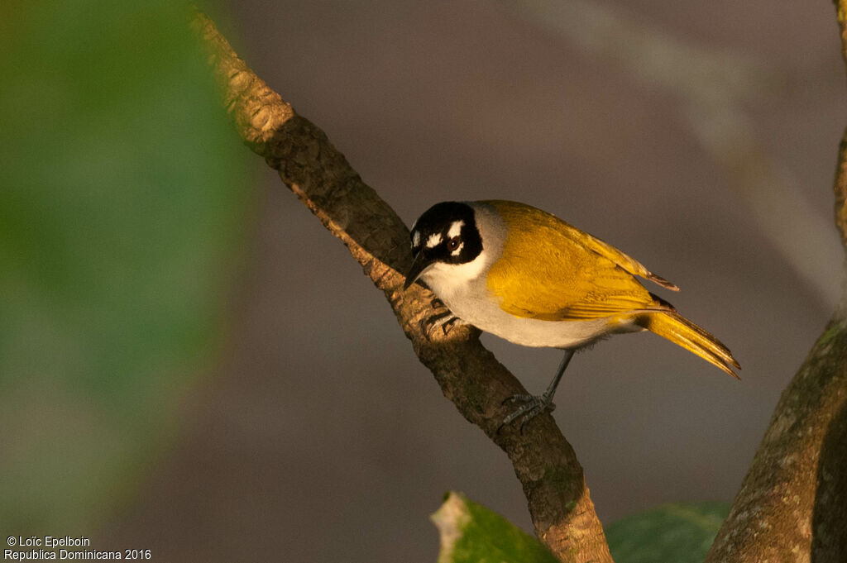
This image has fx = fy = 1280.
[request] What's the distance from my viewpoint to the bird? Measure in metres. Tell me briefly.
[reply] About 0.580 meters.
